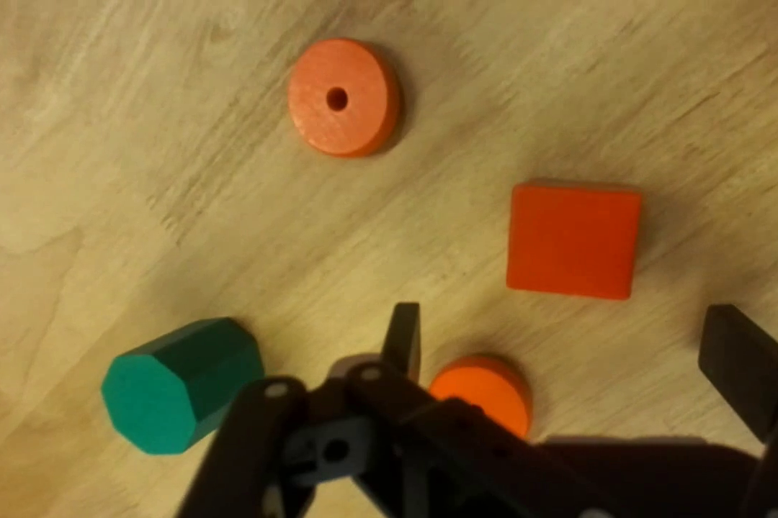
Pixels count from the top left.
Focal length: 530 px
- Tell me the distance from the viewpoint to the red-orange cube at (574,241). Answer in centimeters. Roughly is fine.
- Roughly 14 centimeters.
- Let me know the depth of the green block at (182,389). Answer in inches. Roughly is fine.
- 7 inches from the camera.
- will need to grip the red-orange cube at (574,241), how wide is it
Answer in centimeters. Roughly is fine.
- Around 3 centimeters across.
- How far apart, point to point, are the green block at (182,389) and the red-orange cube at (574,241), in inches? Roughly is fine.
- approx 5 inches
